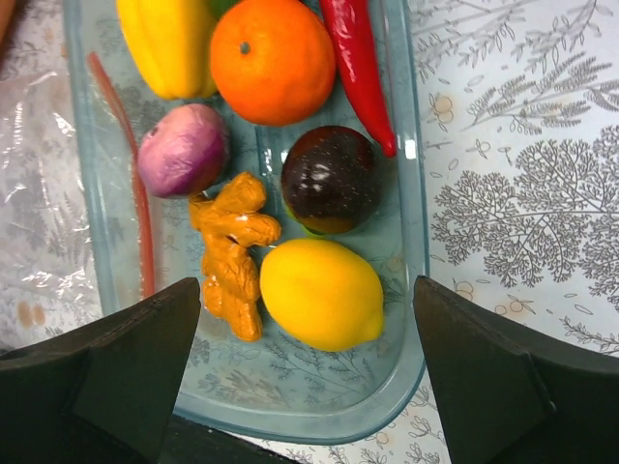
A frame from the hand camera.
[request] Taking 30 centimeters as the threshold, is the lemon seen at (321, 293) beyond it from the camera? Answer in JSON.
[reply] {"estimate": false}
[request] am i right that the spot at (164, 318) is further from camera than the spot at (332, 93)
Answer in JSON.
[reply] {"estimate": false}
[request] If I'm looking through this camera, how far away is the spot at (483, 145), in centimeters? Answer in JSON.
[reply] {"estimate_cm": 22.6}
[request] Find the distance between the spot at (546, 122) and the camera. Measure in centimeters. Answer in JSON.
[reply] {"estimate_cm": 20.9}
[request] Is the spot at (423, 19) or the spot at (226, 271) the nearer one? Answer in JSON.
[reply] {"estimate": "spot at (423, 19)"}
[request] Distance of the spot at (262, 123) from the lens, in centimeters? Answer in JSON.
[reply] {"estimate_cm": 23.8}
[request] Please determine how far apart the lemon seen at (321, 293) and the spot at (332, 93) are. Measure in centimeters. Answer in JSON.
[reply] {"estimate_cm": 14.4}
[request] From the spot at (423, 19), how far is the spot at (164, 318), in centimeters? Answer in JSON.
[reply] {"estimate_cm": 23.2}
